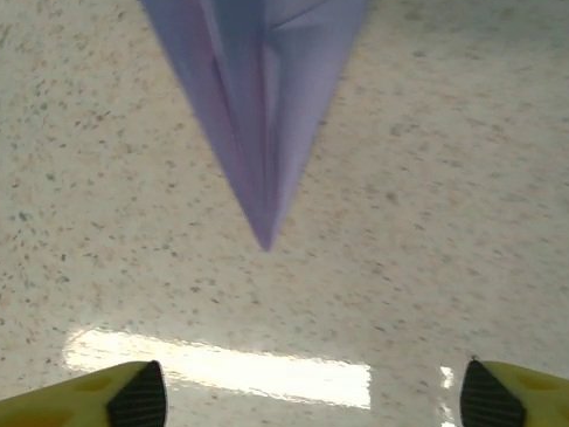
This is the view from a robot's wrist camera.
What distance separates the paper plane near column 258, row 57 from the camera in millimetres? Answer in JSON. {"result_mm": 217}
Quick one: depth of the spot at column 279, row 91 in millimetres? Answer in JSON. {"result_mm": 220}
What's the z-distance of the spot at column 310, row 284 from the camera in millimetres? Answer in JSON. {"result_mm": 233}
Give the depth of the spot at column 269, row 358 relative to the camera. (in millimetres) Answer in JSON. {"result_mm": 242}
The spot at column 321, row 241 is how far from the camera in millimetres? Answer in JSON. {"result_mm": 229}
